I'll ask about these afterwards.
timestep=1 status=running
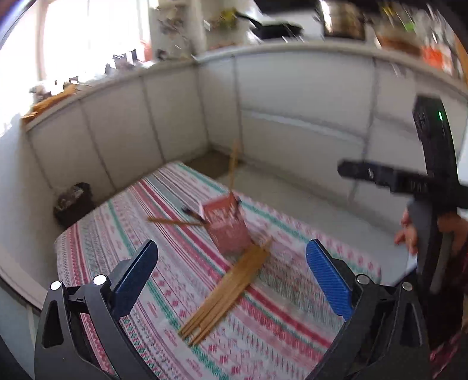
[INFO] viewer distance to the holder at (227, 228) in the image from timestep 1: 31.9cm.
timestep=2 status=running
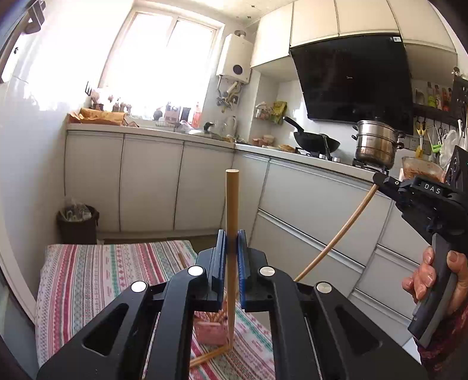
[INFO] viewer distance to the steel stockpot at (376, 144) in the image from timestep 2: 69.4cm.
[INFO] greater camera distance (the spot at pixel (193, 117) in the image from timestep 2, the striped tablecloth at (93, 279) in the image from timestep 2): The spot at pixel (193, 117) in the image from timestep 2.
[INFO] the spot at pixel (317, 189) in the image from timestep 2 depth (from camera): 79.9cm.
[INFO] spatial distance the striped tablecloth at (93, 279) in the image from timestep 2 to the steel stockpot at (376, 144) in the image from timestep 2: 128.2cm.
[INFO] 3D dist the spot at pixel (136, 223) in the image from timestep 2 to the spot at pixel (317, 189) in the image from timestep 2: 112.3cm.
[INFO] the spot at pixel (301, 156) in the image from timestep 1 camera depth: 86.6cm.
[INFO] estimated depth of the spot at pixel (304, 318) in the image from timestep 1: 24.2cm.
